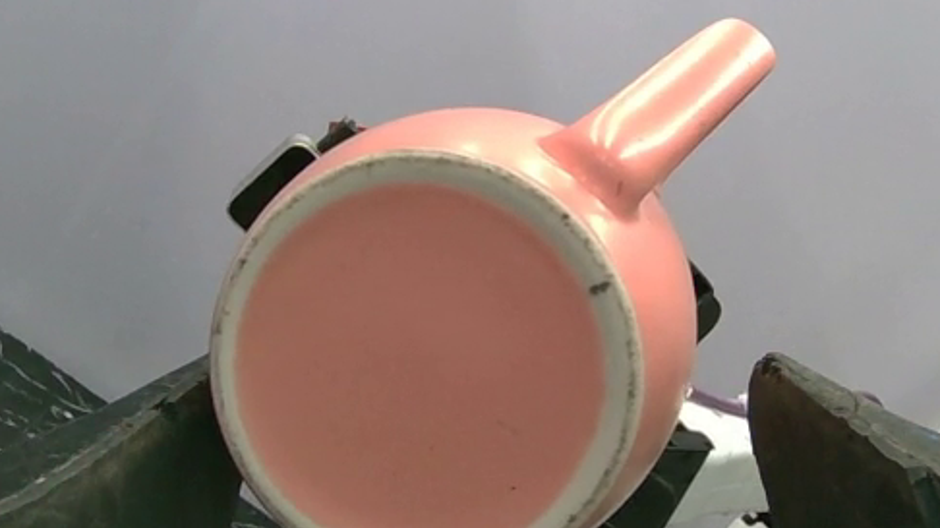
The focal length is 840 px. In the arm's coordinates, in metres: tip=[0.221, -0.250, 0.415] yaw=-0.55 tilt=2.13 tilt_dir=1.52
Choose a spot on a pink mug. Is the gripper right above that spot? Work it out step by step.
Pink mug: at (451, 337)
Where the gripper would land: (499, 368)
Offset right in the picture ≈ -0.013 m
Offset up in the picture ≈ -0.041 m (measured parallel to the ground, though from here the point appears above the landing spot)
Picture right, in the arm's axes = (cos(yaw), sin(yaw)) = (cos(-0.55), sin(-0.55)) = (0.853, -0.523)
Picture up, in the arm's axes = (-sin(yaw), cos(yaw)) = (0.523, 0.853)
Move = offset right × picture right + offset up × picture up = -0.013 × (0.853, -0.523) + (-0.041) × (0.523, 0.853) = (-0.033, -0.028) m
New position = tip + move = (0.221, -0.250) + (-0.033, -0.028) = (0.188, -0.278) m
Distance to move = √((-0.033)² + (-0.028)²) = 0.043 m
Lined up (within 0.02 m)? 0.043 ≥ 0.02, so no
